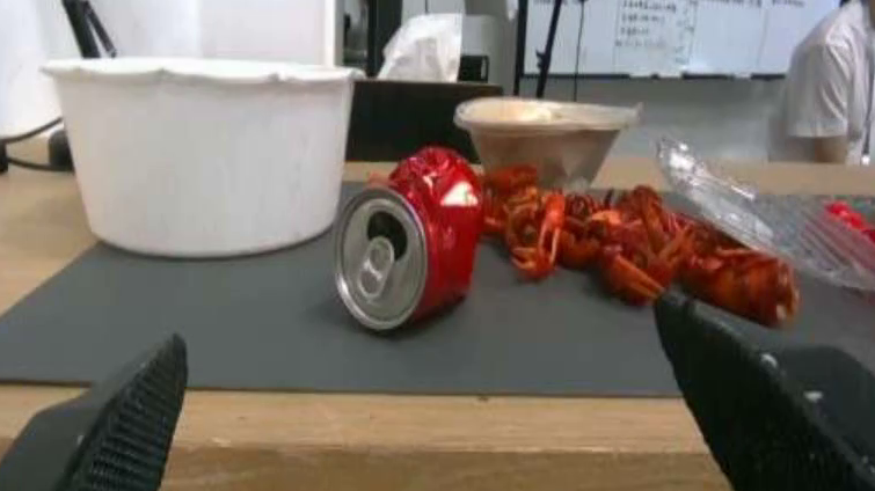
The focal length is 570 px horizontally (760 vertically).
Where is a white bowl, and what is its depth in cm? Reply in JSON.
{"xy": [202, 158], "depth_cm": 34.2}
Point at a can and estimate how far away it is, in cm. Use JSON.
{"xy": [410, 229], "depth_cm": 26.8}
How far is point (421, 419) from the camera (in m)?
0.22
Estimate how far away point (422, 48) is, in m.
0.75
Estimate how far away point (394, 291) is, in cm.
27.6
